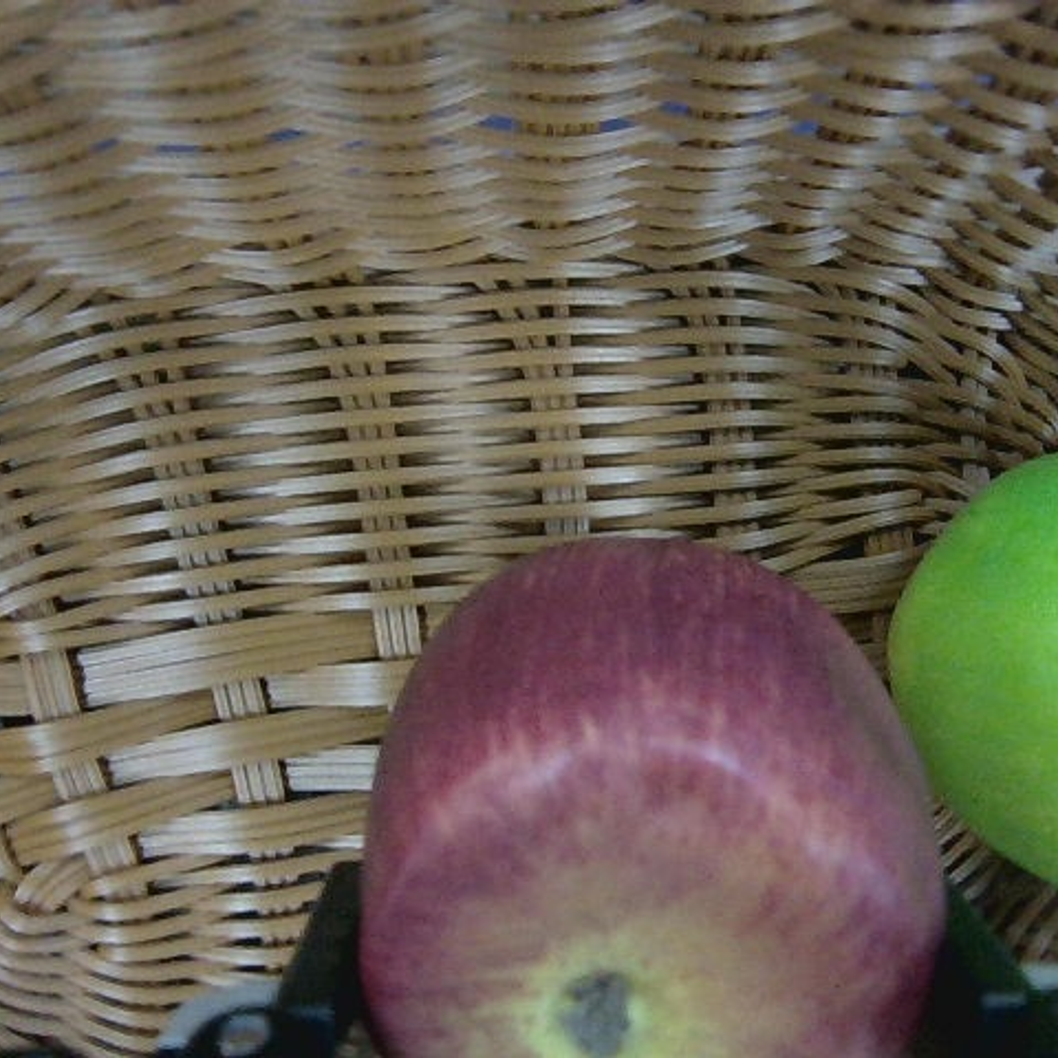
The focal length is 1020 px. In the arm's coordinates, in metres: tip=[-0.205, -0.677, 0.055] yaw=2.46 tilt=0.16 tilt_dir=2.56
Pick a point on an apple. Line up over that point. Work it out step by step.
Apple: at (651, 843)
Where the gripper would land: (627, 900)
Offset right in the image ≈ -0.007 m (measured in the arm's xy plane; from this camera angle, the point appears right of the landing spot)
Offset up in the image ≈ 0.028 m
Image right, in the arm's axes = (cos(yaw), sin(yaw)) = (cos(2.46), sin(2.46)) = (-0.777, 0.630)
Image up, in the arm's axes = (-sin(yaw), cos(yaw)) = (-0.630, -0.777)
Move = offset right × image right + offset up × image up = -0.007 × (-0.777, 0.630) + 0.028 × (-0.630, -0.777) = (-0.012, -0.026) m
Goal = tip + move = (-0.205, -0.677) + (-0.012, -0.026) = (-0.217, -0.703) m
Length of the move = √((-0.012)² + (-0.026)²) = 0.029 m
Lined up already (within 0.02 m)? 0.029 ≥ 0.02, so no
